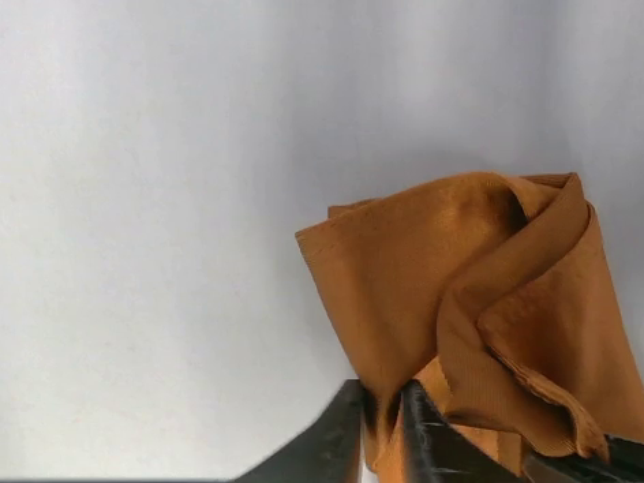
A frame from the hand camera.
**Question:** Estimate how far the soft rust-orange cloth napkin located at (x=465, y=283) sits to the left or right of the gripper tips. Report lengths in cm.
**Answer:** right 2.2cm

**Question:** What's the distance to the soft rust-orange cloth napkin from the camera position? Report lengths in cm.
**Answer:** 12.8cm

